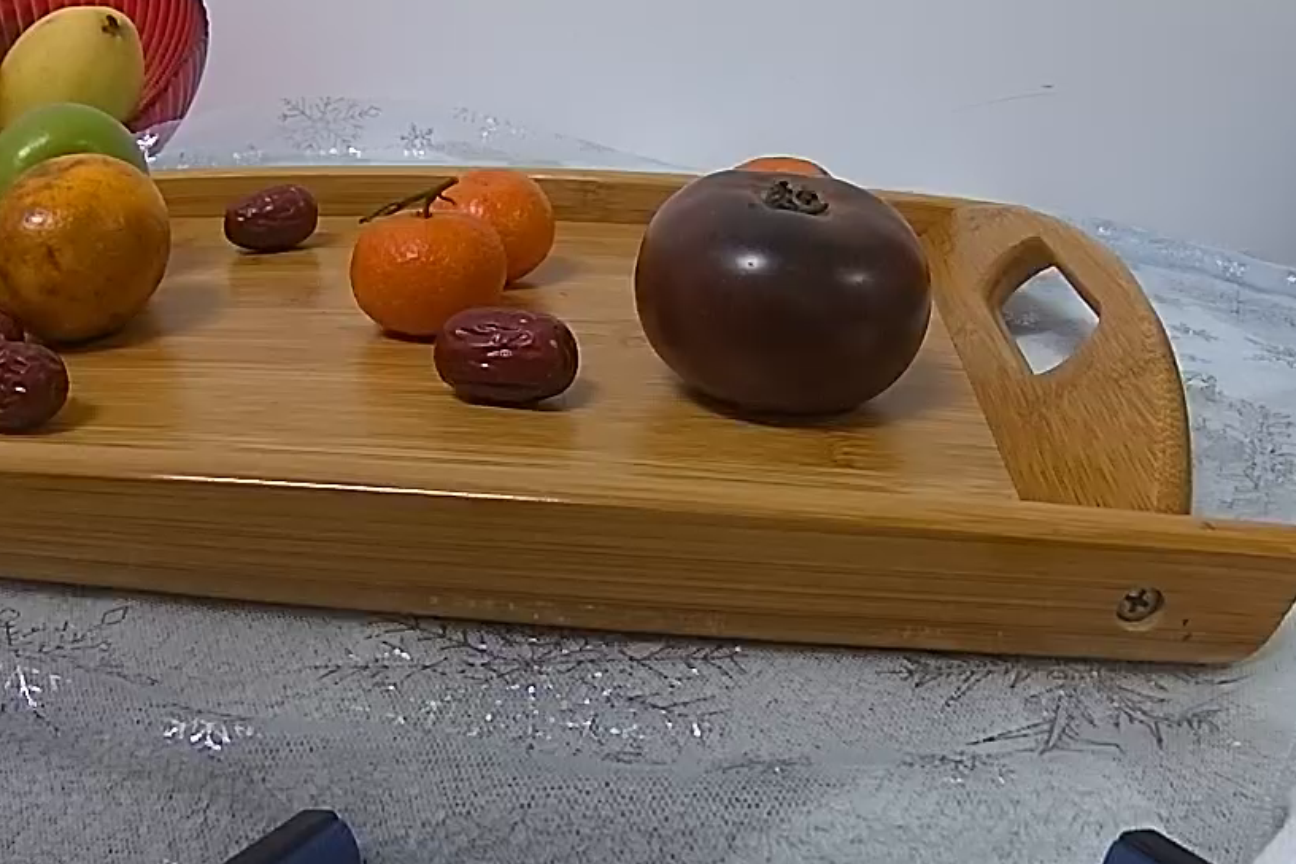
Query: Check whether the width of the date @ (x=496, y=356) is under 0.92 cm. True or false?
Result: false
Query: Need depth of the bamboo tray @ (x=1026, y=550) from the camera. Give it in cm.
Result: Roughly 18.0 cm from the viewpoint.
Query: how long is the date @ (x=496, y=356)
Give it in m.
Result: That's around 0.031 m.
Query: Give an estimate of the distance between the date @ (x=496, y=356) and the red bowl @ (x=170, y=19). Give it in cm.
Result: Approximately 44.7 cm.
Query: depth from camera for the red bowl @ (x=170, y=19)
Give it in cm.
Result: The red bowl @ (x=170, y=19) sits about 52.5 cm away.
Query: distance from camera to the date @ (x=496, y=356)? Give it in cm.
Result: Approximately 24.2 cm.
